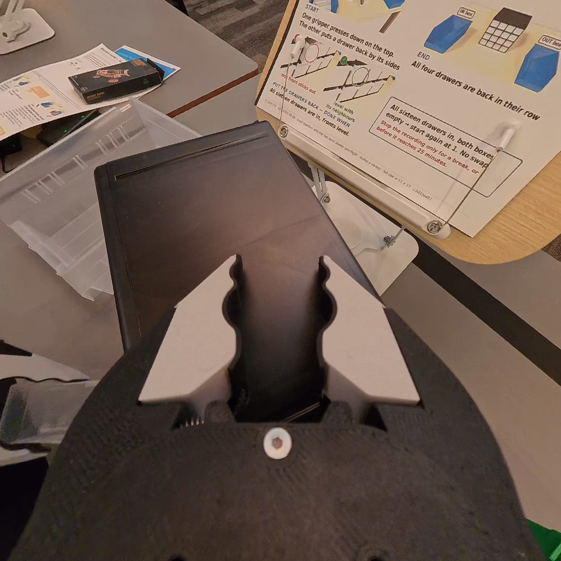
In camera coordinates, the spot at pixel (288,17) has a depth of 10.1 inches.
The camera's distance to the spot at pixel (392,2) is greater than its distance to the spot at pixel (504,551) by 6.8 inches.
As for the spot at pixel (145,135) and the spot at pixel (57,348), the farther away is the spot at pixel (145,135).
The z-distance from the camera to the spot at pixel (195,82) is 23.6 inches.
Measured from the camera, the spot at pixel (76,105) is 20.8 inches away.
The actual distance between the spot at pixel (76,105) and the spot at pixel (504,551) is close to 32.3 inches.
